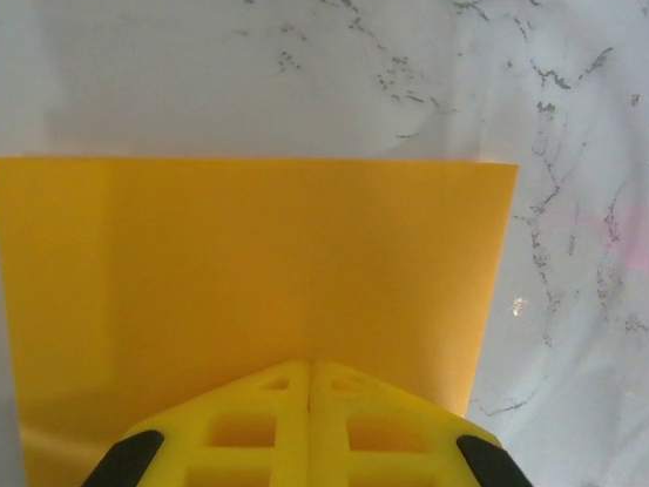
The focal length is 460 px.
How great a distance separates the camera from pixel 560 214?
0.411ft

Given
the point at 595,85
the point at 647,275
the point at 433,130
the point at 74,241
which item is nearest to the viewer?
the point at 74,241

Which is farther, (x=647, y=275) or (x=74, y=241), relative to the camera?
(x=647, y=275)

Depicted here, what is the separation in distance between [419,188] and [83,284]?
0.063 meters

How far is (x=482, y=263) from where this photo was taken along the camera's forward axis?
0.363 ft

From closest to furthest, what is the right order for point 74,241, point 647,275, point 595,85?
point 74,241, point 595,85, point 647,275

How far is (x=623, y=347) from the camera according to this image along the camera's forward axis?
171 mm

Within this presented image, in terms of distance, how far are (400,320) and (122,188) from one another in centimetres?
6.3

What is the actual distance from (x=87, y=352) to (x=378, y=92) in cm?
6.5

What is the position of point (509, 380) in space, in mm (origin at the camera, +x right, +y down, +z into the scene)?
(54, 40, 135)

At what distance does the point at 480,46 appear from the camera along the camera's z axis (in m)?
0.093

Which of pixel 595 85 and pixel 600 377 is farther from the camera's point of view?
pixel 600 377

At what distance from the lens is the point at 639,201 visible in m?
0.146

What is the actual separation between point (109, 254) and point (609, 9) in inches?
4.90

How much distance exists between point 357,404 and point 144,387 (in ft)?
0.114

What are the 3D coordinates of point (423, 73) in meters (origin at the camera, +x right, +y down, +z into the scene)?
(0.019, -0.032, 0.087)

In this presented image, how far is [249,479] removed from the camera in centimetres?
5.8

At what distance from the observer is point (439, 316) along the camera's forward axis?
10.7 centimetres

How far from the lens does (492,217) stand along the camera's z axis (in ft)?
0.354

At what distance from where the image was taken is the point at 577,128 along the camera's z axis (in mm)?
119

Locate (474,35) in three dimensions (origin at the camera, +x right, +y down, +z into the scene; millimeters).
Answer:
(30, -41, 92)

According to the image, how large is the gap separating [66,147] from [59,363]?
3.1cm

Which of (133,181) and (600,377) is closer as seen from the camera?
(133,181)
